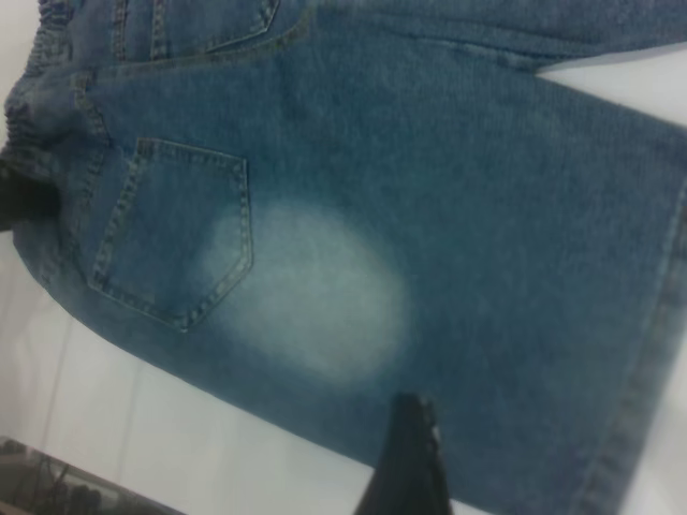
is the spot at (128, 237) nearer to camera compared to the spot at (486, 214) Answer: Nope.
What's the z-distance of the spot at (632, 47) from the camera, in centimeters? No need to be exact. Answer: 30
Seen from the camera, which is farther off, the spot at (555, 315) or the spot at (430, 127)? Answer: spot at (430, 127)
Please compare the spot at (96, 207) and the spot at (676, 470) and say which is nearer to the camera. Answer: spot at (676, 470)
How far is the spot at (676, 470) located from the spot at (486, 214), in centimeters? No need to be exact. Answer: 14
